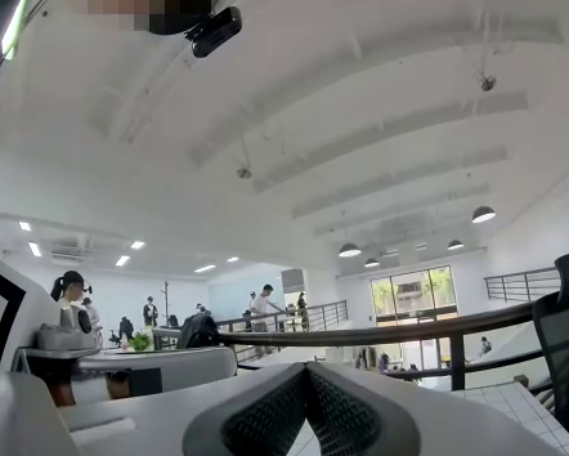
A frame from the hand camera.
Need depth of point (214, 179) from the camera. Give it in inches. 143.2 inches, roughly.
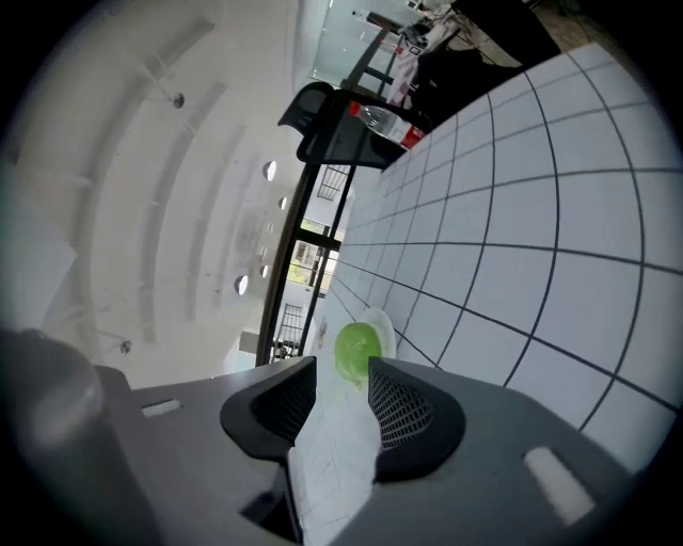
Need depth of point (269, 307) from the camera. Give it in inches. 29.0 inches, roughly.
